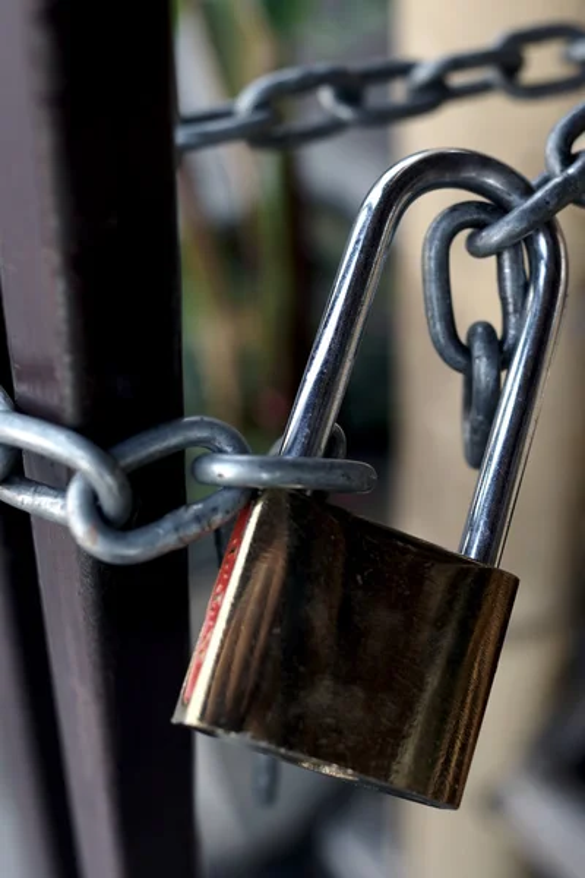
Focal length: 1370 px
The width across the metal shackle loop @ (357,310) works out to 38 millimetres.
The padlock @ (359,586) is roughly 44 millimetres across.
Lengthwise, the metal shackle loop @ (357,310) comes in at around 63 millimetres.
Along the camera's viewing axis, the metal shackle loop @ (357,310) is 209 millimetres out.
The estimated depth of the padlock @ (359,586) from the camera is 213 millimetres.
